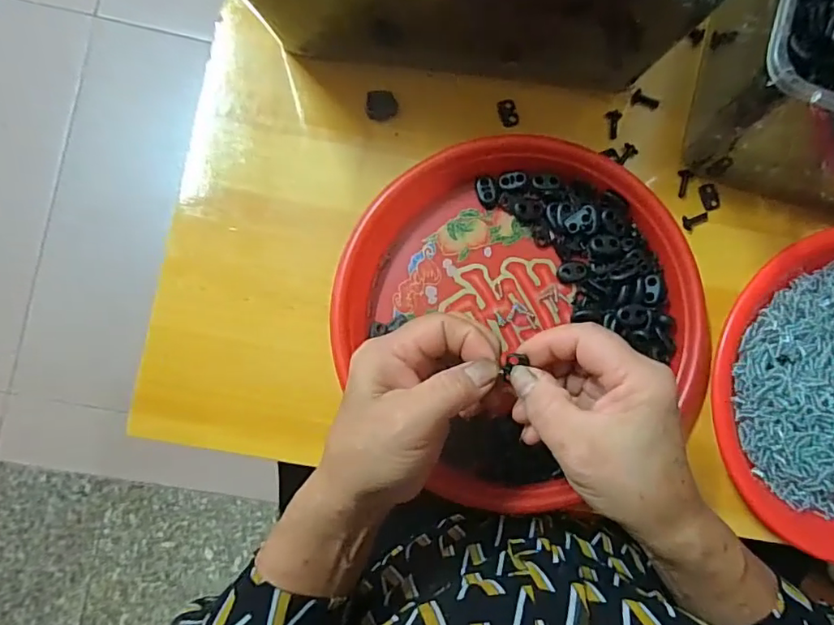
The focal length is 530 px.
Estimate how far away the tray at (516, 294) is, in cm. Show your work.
Opposite edges: (328, 325), (708, 325)
Real size ~ 25.4 cm
Size in the image = 708 - 328 = 380 px
Distance = focal length * real size / size in the image = 530 * 25.4 / 380 = 35.4 cm
